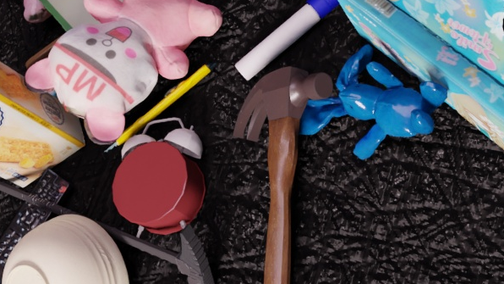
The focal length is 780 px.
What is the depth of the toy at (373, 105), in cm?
73.5
